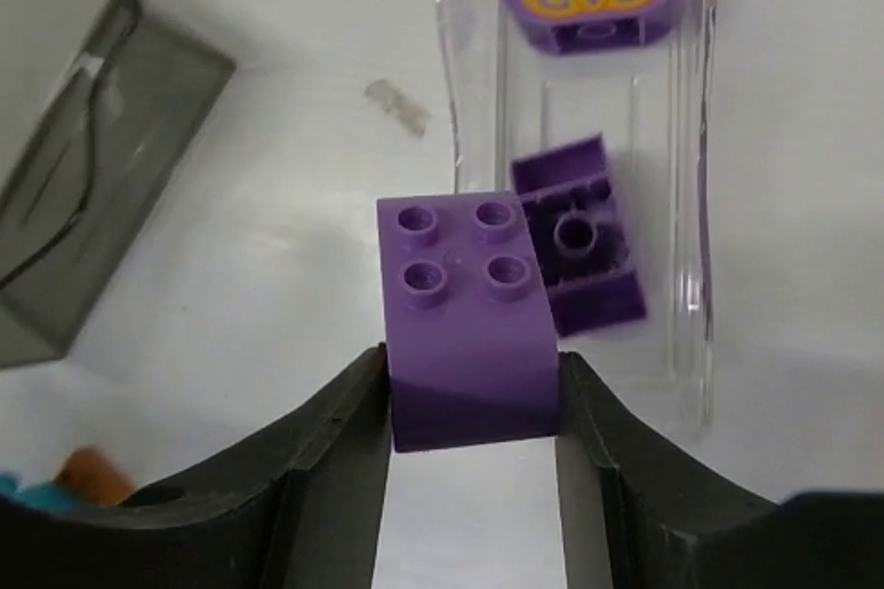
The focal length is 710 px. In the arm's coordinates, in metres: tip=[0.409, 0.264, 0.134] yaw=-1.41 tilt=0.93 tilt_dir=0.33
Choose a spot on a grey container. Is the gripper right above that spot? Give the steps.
Grey container: pixel (51, 193)
Where the gripper would land: (473, 368)
Gap right in the picture ≈ -0.225 m
Gap up in the picture ≈ 0.064 m
Picture right, in the arm's axes = (cos(yaw), sin(yaw)) = (cos(-1.41), sin(-1.41)) = (0.160, -0.987)
Picture up, in the arm's axes = (-sin(yaw), cos(yaw)) = (0.987, 0.160)
Move = gap right × picture right + gap up × picture up = -0.225 × (0.160, -0.987) + 0.064 × (0.987, 0.160) = (0.027, 0.232) m
Target = tip + move = (0.409, 0.264) + (0.027, 0.232) = (0.436, 0.496) m
Length of the move = √(0.027² + 0.232²) = 0.234 m
Lined up (within 0.02 m)? 0.234 ≥ 0.02, so no
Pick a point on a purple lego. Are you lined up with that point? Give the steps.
Purple lego: pixel (464, 316)
Where the gripper would land: (473, 368)
Gap right in the picture ≈ 0.001 m
Gap up in the picture ≈ 0.011 m
Picture right, in the arm's axes = (cos(yaw), sin(yaw)) = (cos(-1.41), sin(-1.41)) = (0.160, -0.987)
Picture up, in the arm's axes = (-sin(yaw), cos(yaw)) = (0.987, 0.160)
Move = gap right × picture right + gap up × picture up = 0.001 × (0.160, -0.987) + 0.011 × (0.987, 0.160) = (0.011, 0.001) m
Target = tip + move = (0.409, 0.264) + (0.011, 0.001) = (0.420, 0.265) m
Length of the move = √(0.011² + 0.001²) = 0.011 m
Lined up (within 0.02 m)? 0.011 < 0.02, so yes
